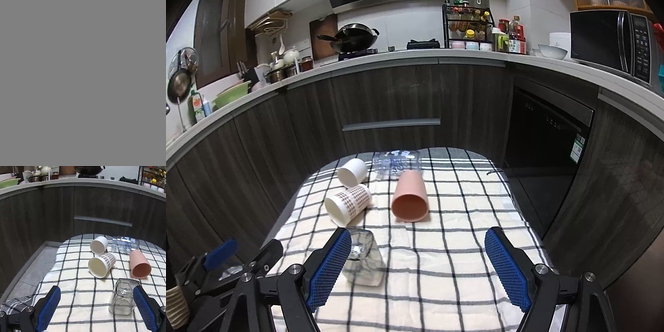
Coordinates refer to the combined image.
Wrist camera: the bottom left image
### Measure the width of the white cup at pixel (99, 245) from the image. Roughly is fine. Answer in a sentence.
The width of the white cup at pixel (99, 245) is 0.08 meters.

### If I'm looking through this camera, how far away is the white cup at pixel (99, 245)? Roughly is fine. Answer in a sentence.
The camera is separated from the white cup at pixel (99, 245) by 0.45 meters.

